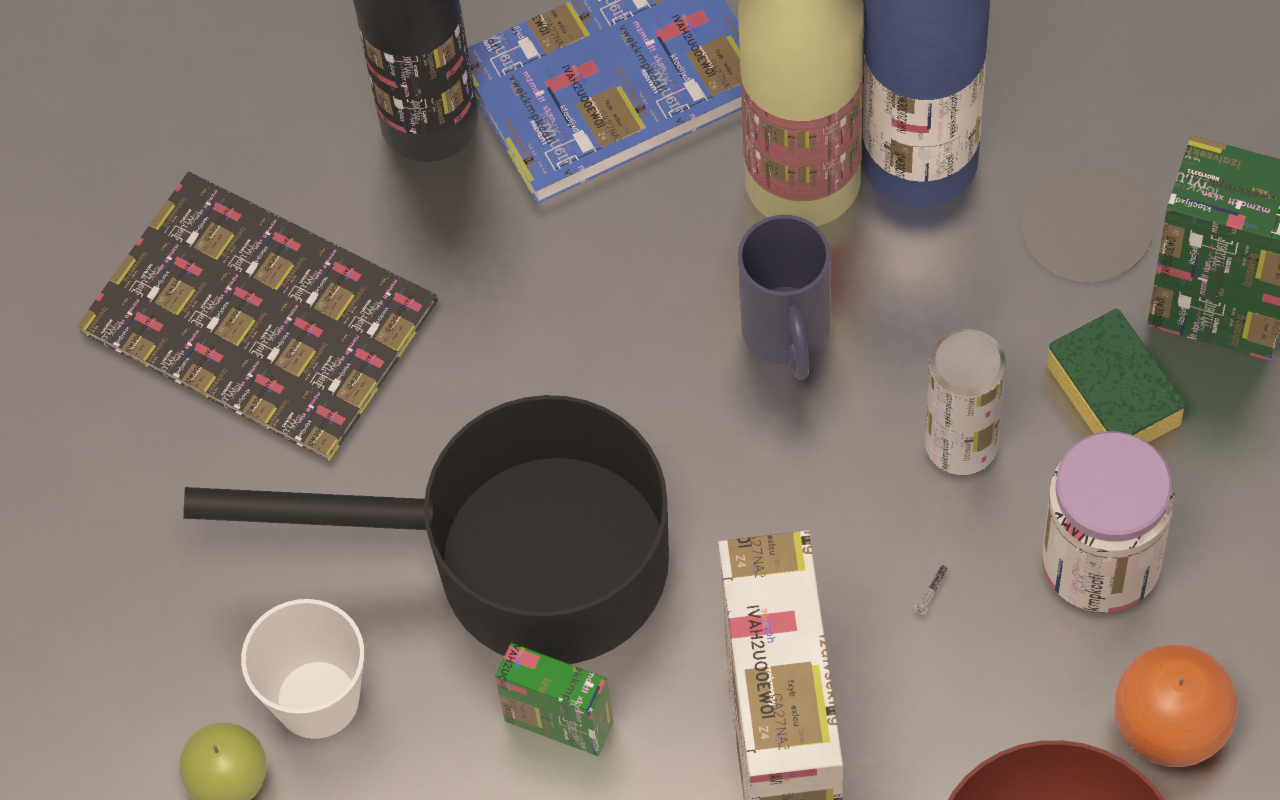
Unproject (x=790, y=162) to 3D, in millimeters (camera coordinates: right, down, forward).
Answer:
(110, -173, 2642)

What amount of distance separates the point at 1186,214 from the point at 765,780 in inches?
20.59

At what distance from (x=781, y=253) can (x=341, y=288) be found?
332mm

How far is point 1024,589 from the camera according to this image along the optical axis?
2586 mm

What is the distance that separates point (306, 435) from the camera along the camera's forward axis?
2.655m

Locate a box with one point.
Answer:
(779,670)

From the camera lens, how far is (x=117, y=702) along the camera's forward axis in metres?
2.579

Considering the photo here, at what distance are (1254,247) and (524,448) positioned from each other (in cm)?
54.0

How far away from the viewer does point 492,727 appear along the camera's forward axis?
2557mm

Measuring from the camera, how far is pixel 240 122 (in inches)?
109.90

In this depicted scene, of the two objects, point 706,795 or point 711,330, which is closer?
point 706,795

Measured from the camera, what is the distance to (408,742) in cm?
255.5

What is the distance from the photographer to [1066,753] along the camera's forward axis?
8.115ft

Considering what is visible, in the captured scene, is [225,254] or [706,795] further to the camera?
[225,254]

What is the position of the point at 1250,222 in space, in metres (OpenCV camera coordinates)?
(0.422, -0.123, 2.512)

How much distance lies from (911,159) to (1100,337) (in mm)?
191

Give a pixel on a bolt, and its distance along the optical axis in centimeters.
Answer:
(930, 591), 258.0 centimeters

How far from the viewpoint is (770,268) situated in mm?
2671
